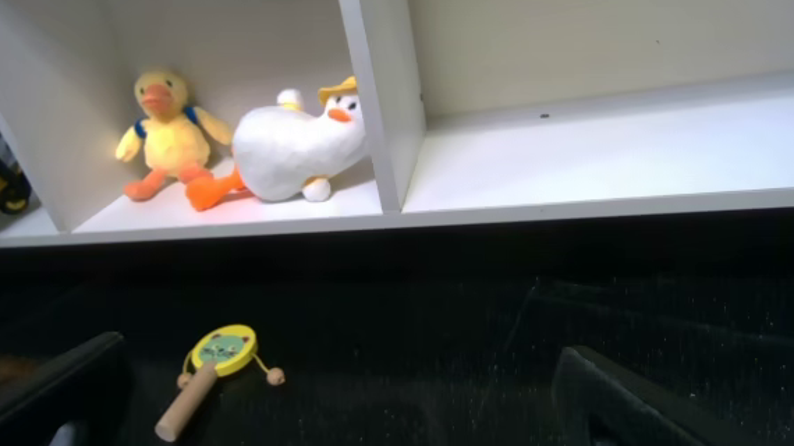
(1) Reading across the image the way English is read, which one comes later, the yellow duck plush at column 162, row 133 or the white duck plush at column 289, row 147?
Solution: The white duck plush.
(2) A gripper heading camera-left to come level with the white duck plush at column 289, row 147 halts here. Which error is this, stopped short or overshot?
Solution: Stopped short.
